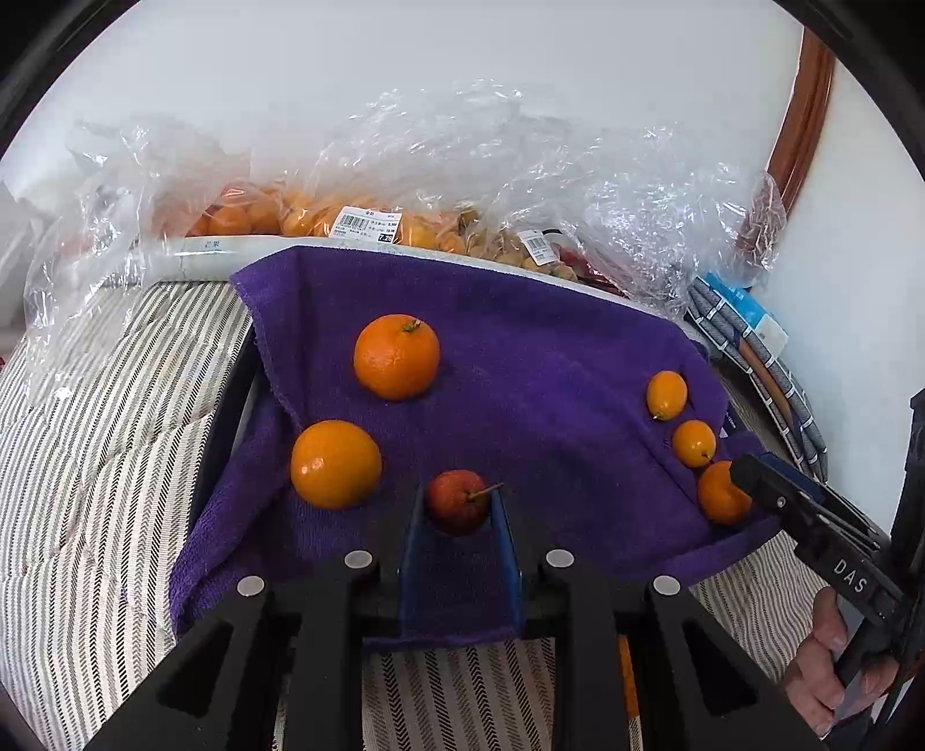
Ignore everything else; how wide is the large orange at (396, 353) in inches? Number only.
1.6

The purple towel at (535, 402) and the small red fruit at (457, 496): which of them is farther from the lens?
purple towel

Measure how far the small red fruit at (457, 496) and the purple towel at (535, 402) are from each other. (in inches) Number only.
4.1

